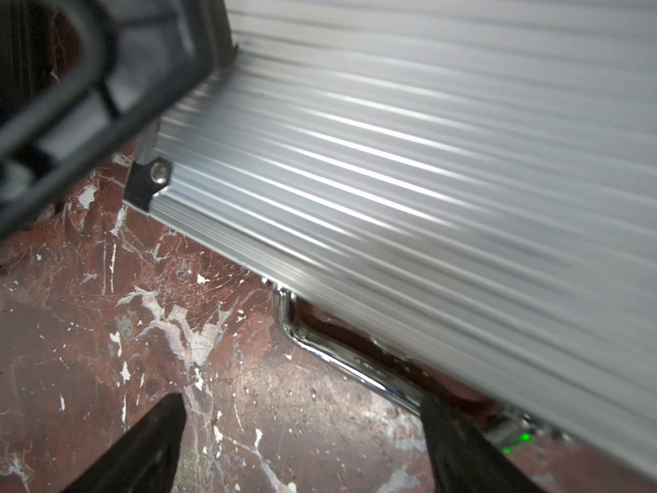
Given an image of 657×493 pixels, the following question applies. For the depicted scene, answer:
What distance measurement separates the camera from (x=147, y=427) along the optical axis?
0.070m

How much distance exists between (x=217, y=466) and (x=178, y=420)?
106 mm

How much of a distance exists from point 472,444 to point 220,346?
13.1 cm

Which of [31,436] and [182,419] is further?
[31,436]

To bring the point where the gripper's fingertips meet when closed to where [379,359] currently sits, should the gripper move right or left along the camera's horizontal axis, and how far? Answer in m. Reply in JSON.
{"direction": "right", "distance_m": 0.033}

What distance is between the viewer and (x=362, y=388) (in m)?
0.135

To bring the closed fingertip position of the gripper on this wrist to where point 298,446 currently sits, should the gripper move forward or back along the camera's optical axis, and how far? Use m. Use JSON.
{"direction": "forward", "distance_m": 0.051}

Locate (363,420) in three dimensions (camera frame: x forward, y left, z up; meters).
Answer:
(0.136, -0.016, -0.078)

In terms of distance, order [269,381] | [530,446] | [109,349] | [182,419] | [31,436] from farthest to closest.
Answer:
1. [31,436]
2. [109,349]
3. [269,381]
4. [530,446]
5. [182,419]

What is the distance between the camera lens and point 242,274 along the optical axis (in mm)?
153

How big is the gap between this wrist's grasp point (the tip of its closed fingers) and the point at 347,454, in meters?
0.065

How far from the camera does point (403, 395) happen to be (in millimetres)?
129

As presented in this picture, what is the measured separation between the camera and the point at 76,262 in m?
0.194

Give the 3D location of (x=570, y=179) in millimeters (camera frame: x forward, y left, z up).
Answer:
(84, -66, 17)

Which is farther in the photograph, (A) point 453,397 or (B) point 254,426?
(B) point 254,426

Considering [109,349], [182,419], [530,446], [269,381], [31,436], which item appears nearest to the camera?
[182,419]

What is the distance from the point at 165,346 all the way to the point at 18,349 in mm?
181

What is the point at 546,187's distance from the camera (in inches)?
3.36

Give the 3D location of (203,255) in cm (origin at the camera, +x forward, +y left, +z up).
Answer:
(16.0, 7.7, -0.5)

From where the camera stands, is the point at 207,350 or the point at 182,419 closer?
the point at 182,419

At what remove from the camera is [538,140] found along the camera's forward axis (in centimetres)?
8.5

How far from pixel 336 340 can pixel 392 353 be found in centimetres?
2.6

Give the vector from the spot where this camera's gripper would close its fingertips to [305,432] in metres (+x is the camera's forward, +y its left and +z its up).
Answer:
(0.050, 0.003, -0.040)

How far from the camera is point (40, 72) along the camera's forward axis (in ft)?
0.621

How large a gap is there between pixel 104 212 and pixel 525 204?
0.240 metres

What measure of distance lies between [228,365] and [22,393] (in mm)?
232

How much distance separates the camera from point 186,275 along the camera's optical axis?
16.4 centimetres
